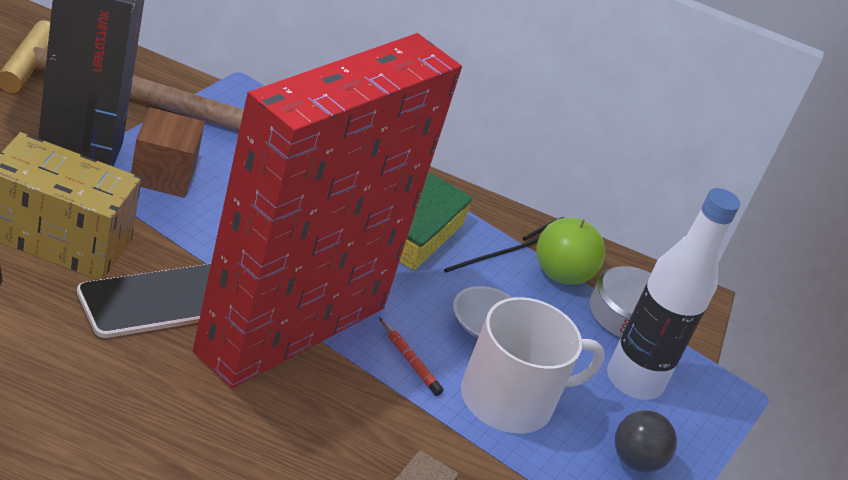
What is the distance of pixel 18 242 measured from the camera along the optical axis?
1325mm

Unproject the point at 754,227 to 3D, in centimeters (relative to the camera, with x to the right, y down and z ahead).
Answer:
(66.4, -2.5, 287.0)

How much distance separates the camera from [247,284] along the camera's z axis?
1.194 meters

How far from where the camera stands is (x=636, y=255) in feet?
5.141

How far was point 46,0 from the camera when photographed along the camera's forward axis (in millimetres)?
2077

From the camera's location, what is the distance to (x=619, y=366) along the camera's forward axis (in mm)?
1384

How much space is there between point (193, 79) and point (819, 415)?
1.377 meters

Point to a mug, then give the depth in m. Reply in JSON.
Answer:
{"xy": [516, 382], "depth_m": 1.271}

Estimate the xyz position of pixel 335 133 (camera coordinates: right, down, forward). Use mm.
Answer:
(-70, -84, 1131)

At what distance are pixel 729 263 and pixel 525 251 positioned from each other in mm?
1326

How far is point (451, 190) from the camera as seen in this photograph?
150.4cm

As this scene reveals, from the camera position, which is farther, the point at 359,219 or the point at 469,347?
the point at 469,347

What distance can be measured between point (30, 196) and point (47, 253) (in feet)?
0.207

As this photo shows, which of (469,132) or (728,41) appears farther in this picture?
(469,132)

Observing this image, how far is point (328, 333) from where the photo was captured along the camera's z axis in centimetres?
133.7

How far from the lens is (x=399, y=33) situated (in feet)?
6.304

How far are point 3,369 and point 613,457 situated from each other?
1.807 feet

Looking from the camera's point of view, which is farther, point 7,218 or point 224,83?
point 224,83

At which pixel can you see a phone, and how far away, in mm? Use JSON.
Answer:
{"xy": [144, 300], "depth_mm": 1309}
